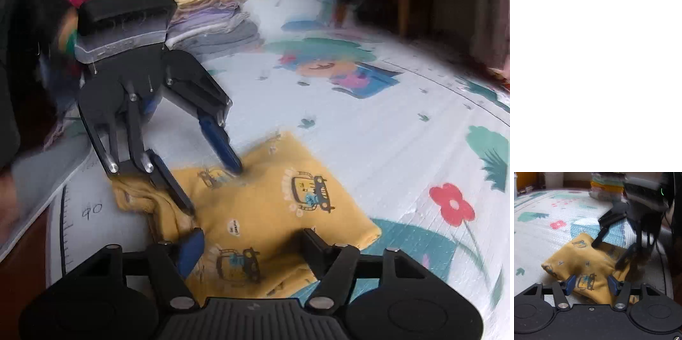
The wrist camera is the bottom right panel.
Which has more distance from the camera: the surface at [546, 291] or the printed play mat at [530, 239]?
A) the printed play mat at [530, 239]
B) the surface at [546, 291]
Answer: A)
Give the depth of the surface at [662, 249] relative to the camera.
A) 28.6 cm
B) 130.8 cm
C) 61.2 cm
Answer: A)
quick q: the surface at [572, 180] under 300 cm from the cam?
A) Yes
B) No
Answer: A)
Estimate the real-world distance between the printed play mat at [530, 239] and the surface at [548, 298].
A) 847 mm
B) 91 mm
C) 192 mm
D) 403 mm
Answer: C)
